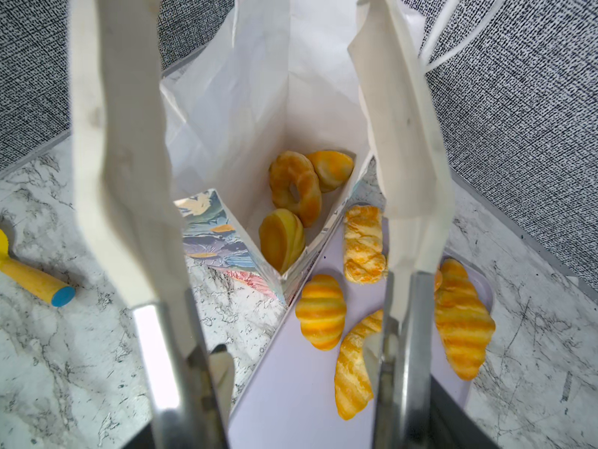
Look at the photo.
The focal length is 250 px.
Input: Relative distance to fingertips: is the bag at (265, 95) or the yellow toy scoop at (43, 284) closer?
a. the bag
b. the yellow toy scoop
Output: a
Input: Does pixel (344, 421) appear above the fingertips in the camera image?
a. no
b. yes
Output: a
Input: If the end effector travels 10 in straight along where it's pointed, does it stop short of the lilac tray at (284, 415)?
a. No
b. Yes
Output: a
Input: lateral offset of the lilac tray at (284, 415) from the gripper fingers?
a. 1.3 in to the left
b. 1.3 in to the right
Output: a
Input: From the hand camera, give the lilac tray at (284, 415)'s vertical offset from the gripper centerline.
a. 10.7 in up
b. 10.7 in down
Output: b
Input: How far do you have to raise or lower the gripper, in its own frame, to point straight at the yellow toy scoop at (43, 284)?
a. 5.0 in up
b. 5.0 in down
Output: b
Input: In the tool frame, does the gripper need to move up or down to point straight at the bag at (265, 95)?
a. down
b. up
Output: b
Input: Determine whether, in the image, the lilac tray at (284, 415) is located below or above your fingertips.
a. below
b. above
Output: a
